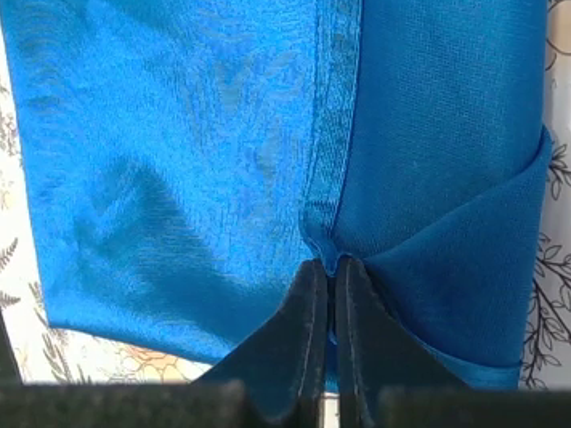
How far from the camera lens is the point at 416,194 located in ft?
0.456

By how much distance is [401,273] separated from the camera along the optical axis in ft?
0.467

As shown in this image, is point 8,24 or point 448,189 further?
point 8,24

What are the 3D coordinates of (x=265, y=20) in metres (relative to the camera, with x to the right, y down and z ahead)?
(-0.005, -0.049, 0.160)

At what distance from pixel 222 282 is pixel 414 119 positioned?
0.263 ft

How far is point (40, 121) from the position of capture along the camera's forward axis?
236 millimetres

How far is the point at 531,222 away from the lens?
12.2 cm

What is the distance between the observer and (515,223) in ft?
0.406

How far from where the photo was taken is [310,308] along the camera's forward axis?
10.9 centimetres

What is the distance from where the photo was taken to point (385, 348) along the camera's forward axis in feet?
0.296

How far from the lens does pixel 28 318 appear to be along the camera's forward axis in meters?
0.279

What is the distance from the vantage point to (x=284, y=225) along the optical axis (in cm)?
16.7

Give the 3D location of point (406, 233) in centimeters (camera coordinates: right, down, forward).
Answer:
(2.8, 0.4, 14.2)

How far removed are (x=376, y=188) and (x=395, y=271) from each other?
20mm

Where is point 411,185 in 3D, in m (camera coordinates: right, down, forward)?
(0.028, -0.006, 0.139)

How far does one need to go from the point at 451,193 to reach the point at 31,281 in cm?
19.9

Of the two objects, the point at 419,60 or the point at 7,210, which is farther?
the point at 7,210

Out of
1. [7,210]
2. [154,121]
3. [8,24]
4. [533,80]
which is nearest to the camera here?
[533,80]

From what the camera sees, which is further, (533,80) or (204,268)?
(204,268)

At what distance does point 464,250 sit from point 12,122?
0.643 feet

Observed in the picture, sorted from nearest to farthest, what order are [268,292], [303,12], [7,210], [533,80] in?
[533,80] < [303,12] < [268,292] < [7,210]

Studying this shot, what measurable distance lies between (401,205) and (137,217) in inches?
3.95

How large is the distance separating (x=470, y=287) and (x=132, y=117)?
0.121 meters
